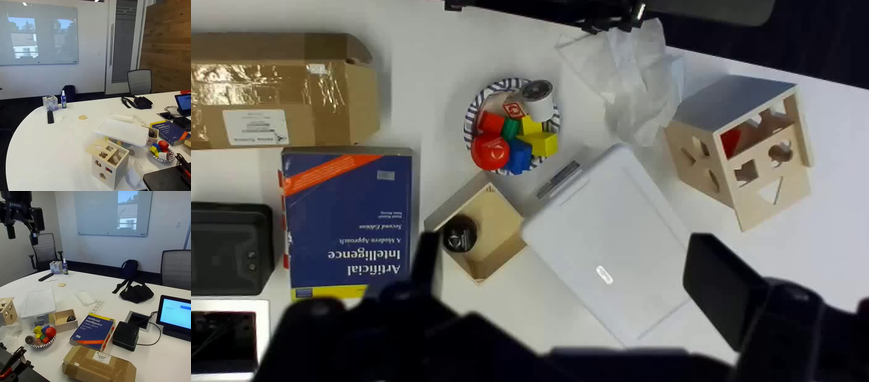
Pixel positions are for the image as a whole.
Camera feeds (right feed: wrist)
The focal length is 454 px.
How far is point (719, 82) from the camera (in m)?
0.76
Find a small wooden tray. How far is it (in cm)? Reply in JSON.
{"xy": [499, 224], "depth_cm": 78.2}
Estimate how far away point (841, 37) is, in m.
1.73
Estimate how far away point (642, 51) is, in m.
0.71
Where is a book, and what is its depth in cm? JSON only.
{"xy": [348, 221], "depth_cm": 69.5}
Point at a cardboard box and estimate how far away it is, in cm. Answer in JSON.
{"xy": [258, 96], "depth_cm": 59.5}
